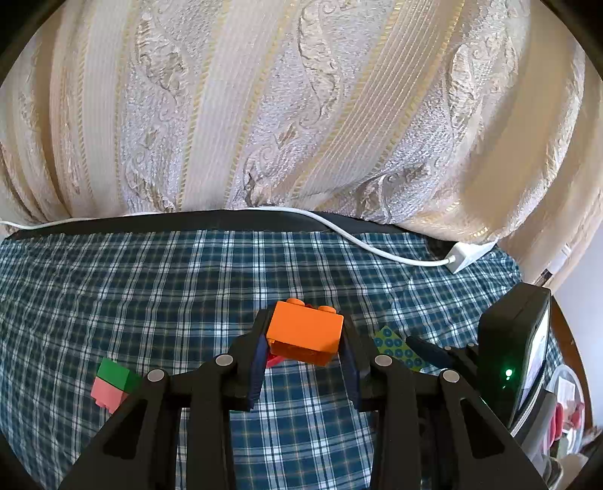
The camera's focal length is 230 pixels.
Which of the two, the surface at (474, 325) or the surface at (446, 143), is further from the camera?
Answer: Farther: the surface at (474, 325)
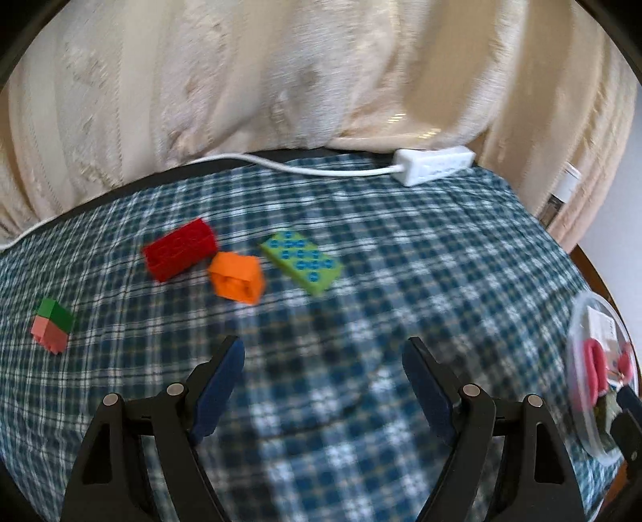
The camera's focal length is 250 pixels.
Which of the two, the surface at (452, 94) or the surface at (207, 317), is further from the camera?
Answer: Farther: the surface at (452, 94)
